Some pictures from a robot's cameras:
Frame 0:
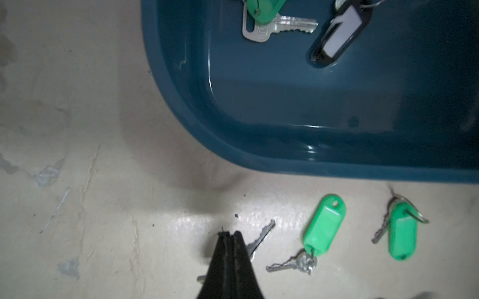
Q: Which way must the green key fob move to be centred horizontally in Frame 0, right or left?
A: left
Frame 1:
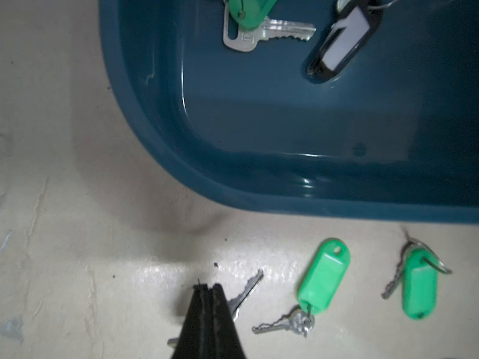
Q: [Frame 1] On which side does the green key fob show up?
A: right
